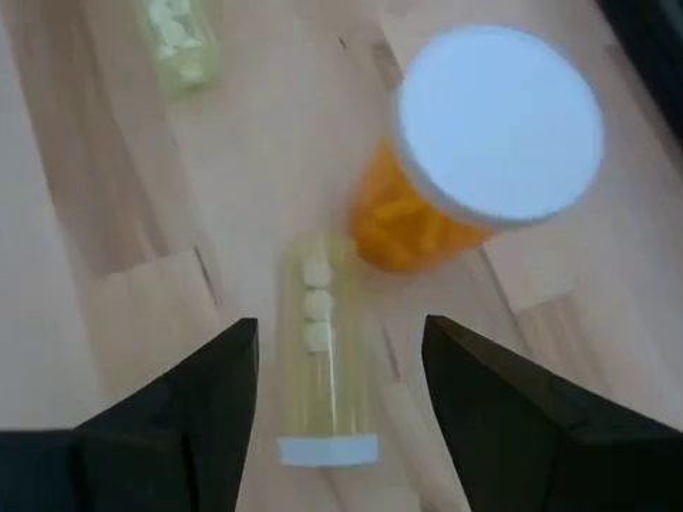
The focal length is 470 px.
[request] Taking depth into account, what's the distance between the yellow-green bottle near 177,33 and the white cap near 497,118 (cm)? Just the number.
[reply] 12.2
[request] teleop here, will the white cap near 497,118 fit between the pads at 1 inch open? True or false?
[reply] False
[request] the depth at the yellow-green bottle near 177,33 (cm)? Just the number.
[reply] 16.4
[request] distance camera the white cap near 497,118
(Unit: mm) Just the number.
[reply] 91
